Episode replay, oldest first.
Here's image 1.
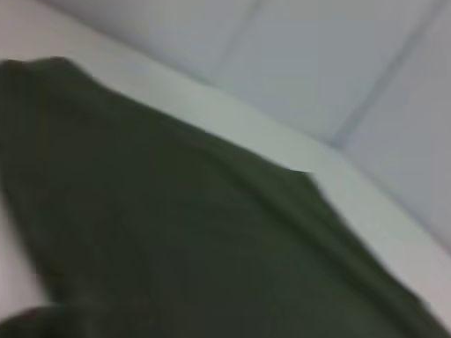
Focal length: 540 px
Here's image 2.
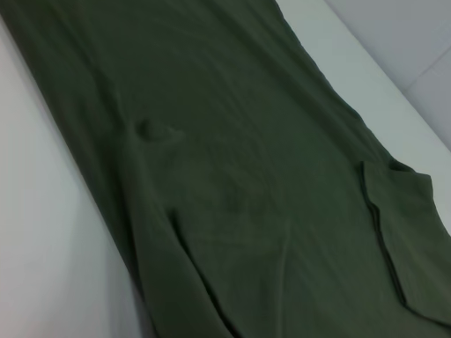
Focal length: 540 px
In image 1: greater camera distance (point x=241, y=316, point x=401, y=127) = point x=401, y=127
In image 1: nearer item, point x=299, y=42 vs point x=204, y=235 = point x=204, y=235
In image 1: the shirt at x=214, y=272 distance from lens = 16.6 inches
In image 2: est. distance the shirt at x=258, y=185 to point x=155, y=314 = 6.4 inches
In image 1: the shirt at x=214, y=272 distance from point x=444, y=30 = 36.3 inches
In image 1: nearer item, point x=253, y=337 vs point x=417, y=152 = point x=253, y=337
